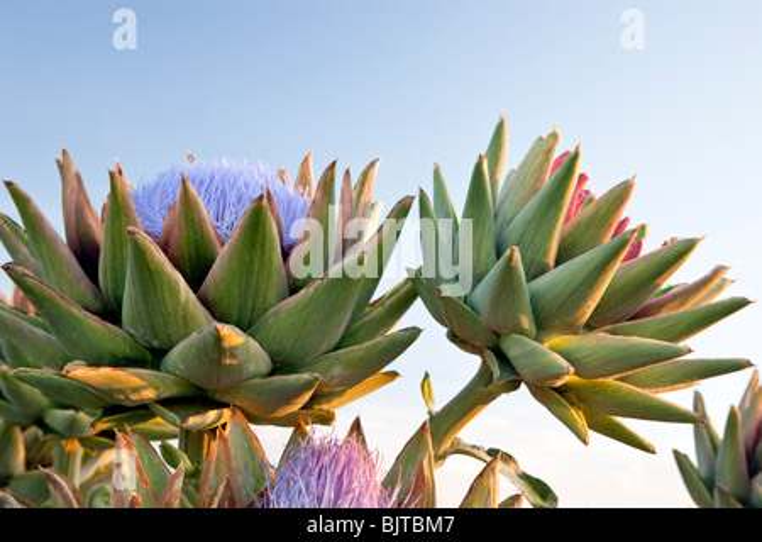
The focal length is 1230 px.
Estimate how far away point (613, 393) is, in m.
0.477
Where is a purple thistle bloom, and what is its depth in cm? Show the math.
Location: (220, 195)
Endpoints: (132, 192), (309, 200)
Size in the image = sqrt((309 - 132)**2 + (200 - 192)**2) = 177 px
Actual size ~ 7.3 cm
Depth = focal length * actual size / size in the image = 1230 * 7.3 / 177 = 50.7 cm
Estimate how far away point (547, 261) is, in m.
0.484
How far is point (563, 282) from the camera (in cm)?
46.7
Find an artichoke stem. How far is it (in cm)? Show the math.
Location: (463, 410)
Endpoints: (432, 446), (493, 375)
Size in the image = sqrt((493 - 432)**2 + (446 - 375)**2) = 94 px
Actual size ~ 3.7 cm
Depth = focal length * actual size / size in the image = 1230 * 3.7 / 94 = 48.4 cm
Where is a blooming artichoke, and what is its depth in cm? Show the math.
Location: (563, 297)
Endpoints: (434, 188), (698, 415)
Size in the image = sqrt((698 - 434)**2 + (415 - 188)**2) = 348 px
Actual size ~ 13.6 cm
Depth = focal length * actual size / size in the image = 1230 * 13.6 / 348 = 48.1 cm
